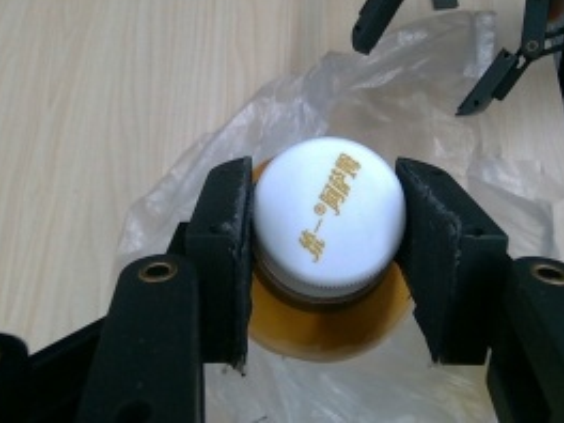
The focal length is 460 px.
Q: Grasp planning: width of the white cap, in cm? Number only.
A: 2.9
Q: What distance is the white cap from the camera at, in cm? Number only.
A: 8.8
